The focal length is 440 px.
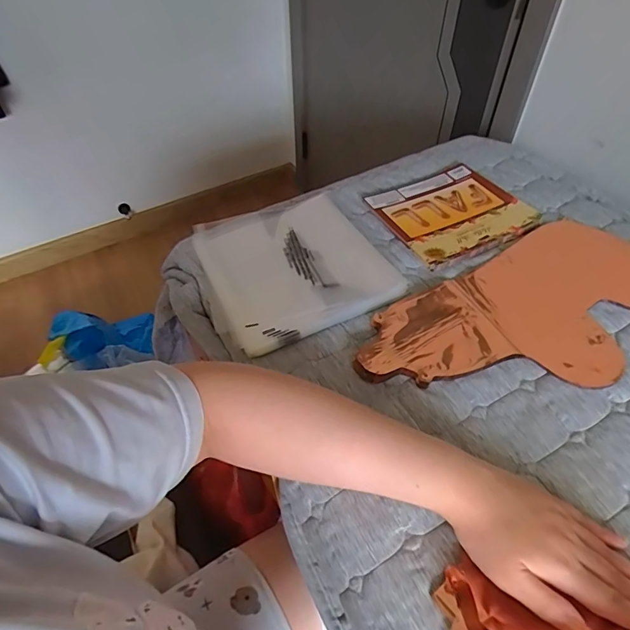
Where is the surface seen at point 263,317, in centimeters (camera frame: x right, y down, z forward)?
(-5.9, 0.3, 50.5)

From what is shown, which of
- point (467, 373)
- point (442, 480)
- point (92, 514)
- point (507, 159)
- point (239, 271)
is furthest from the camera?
point (507, 159)

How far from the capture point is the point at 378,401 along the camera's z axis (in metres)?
0.452

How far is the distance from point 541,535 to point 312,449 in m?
0.183

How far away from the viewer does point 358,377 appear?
465mm

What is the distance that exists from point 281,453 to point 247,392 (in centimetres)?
5.8

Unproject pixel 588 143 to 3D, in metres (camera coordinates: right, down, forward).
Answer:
(0.563, -0.352, 0.911)

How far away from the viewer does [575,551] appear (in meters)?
0.332

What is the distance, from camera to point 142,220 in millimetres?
1576

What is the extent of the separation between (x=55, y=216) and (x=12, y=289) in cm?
29.8

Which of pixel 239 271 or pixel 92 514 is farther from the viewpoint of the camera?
pixel 239 271

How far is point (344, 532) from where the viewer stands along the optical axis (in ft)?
1.248

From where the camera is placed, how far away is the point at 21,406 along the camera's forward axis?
25.9cm

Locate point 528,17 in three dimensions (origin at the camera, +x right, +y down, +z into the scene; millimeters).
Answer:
(406, -566, 841)

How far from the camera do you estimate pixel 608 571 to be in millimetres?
332

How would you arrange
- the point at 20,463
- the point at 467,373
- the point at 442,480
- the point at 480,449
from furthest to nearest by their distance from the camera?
the point at 467,373 > the point at 480,449 > the point at 442,480 > the point at 20,463

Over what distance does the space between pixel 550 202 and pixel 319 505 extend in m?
0.548

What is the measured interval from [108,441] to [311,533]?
0.211 m

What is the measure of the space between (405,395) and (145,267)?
1.461m

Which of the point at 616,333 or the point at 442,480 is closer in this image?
the point at 442,480

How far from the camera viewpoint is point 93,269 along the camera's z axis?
159.5 cm

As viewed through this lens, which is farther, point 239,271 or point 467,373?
point 239,271

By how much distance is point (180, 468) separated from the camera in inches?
13.61
